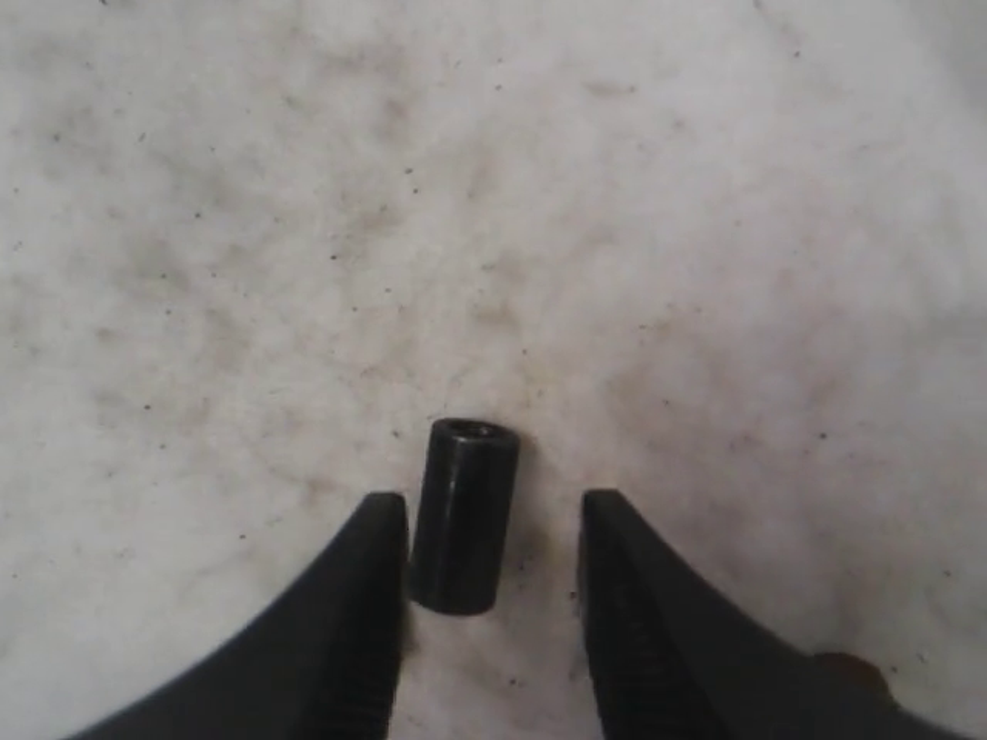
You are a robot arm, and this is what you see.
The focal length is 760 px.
[request] Please tell me how long the black sleeve is. A rough figure will do.
[reply] 0.04 metres.
[request] Find the distance between the black sleeve at (460, 515) and the table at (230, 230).
(A) 0.26 metres
(B) 0.07 metres
(C) 0.17 metres
(D) 0.11 metres
[reply] B
[request] Before the grasp: does the black sleeve fit within a 0.033 metres grip aperture?
(A) No
(B) Yes
[reply] B
[request] How far away does the black sleeve sit from the point where this was shot?
(A) 0.22 metres
(B) 0.09 metres
(C) 0.14 metres
[reply] C
